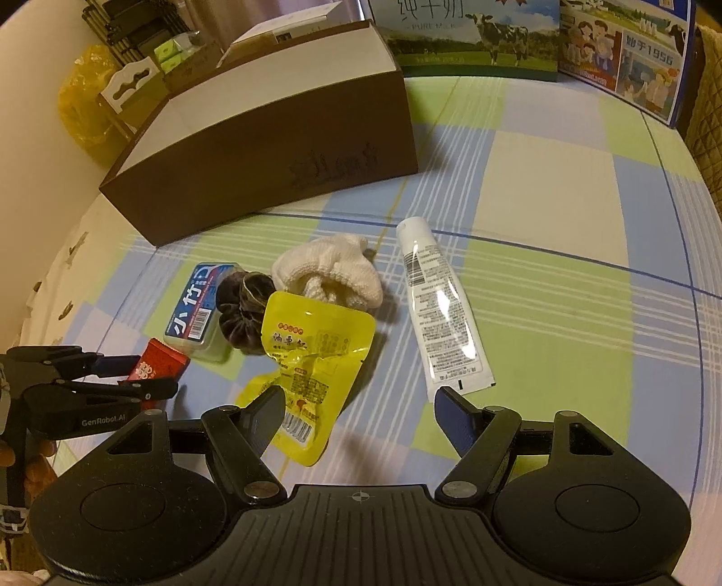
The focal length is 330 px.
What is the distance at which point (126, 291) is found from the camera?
13.88 inches

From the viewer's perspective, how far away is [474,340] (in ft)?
0.718

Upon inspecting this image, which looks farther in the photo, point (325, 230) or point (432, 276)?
point (325, 230)

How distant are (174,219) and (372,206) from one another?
22.9 cm

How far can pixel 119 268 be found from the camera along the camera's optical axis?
38.3cm

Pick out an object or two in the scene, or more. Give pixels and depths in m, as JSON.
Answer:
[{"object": "worktop", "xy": [541, 189], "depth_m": 0.277}]

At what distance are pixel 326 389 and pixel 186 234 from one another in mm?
279

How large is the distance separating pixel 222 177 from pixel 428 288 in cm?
22.9

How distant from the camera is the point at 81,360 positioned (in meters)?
0.211

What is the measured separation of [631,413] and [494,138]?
31.2 cm

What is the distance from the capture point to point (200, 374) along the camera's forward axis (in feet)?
0.872

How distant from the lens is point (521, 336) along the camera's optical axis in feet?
0.721

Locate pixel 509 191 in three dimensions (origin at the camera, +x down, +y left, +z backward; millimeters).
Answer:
(-115, -141, -284)

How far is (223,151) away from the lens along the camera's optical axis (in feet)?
0.898

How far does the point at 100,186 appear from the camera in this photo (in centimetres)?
27.4

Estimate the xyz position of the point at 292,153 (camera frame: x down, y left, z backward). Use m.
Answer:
(-0.149, 0.064, -0.288)

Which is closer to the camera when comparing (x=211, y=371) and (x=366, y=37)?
(x=211, y=371)

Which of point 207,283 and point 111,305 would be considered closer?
point 207,283
